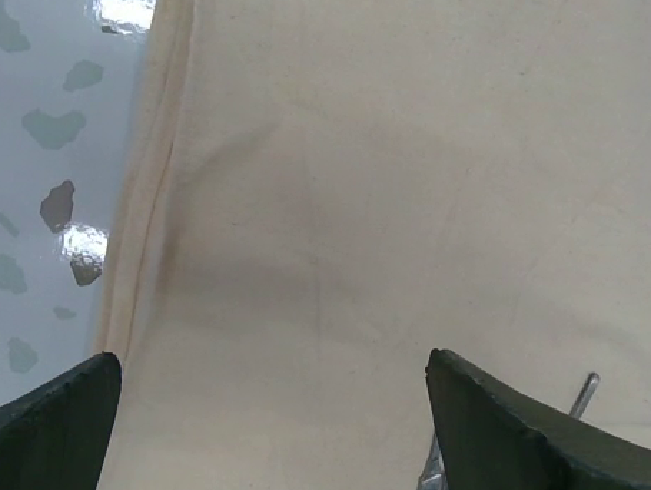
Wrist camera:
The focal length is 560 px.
closer: the spot at pixel (x=611, y=357) or the spot at pixel (x=252, y=6):
spot at pixel (x=252, y=6)
lens-to-spot at pixel (x=344, y=353) distance (centimeters):
23.5
range the spot at pixel (x=517, y=9) to the spot at pixel (x=193, y=386) (centimeters):
19.4
the spot at pixel (x=591, y=258) depth from viewpoint (centimeters):
23.7
distance camera to the spot at pixel (x=193, y=386) (centimeters):
23.1
real distance the spot at pixel (x=252, y=6) to the spot at pixel (x=271, y=188) (centimeters):
6.5
true distance the spot at pixel (x=611, y=357) to the spot at pixel (x=591, y=258) (centimeters):
4.9
